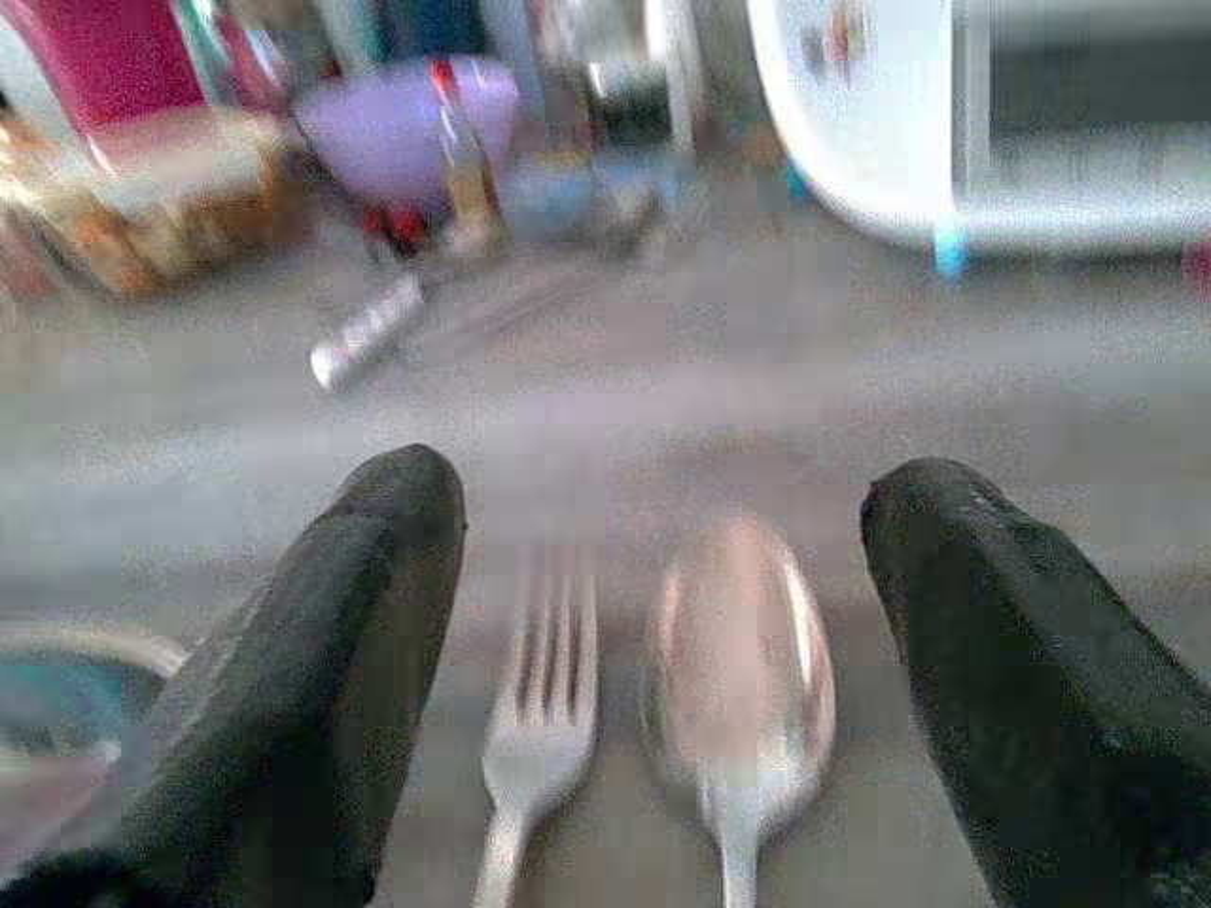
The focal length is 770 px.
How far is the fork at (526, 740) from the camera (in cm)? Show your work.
Actual span ≈ 2.4 cm
Edges: (484, 734), (593, 750)
Span in the image = √((593 − 484)² + (750 − 734)²) = 110 px
Distance from the camera = focal length × actual span ÷ span in the image = 770 × 2.4 ÷ 110 = 16.8 cm
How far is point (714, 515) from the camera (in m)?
0.22
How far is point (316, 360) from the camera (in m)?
0.32
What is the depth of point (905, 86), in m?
0.32
